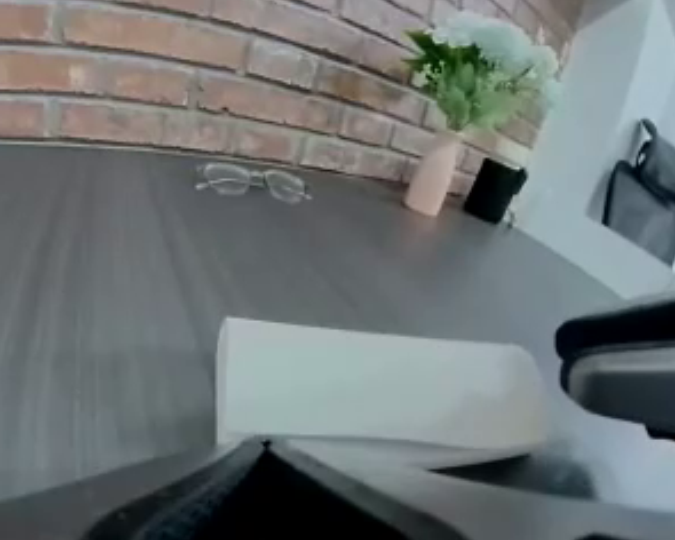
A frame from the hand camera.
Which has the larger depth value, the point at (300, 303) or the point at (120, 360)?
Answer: The point at (300, 303)
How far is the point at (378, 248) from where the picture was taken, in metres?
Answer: 0.338 meters
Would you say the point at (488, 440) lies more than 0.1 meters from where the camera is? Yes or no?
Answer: Yes
